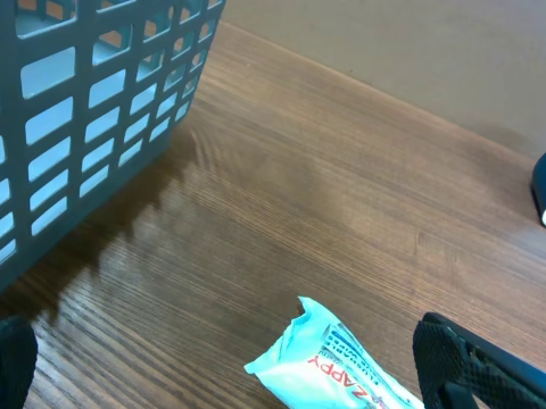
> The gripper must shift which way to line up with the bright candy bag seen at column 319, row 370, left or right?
The bright candy bag seen at column 319, row 370? right.
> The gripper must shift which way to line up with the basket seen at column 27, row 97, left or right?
The basket seen at column 27, row 97? left.
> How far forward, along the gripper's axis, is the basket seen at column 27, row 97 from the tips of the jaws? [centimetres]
About 6.6 centimetres along the axis.
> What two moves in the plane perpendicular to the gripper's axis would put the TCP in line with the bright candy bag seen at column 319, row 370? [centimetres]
The alignment correction needed for the bright candy bag seen at column 319, row 370 in the gripper frame is 4.8 centimetres to the right and 8.8 centimetres down.
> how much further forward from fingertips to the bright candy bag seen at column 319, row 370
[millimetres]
The bright candy bag seen at column 319, row 370 is 62 millimetres ahead.
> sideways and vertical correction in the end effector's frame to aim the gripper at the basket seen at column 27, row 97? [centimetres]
Aligning the claw with the basket seen at column 27, row 97 in the gripper's frame takes 7.2 centimetres to the left and 4.9 centimetres up.
